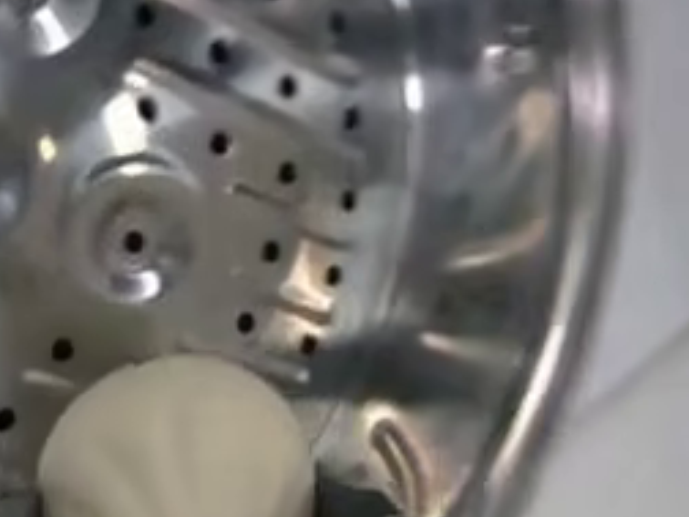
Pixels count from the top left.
Seen from the camera, of the spot at (x=482, y=247) and the spot at (x=83, y=61) the further one is the spot at (x=482, y=247).
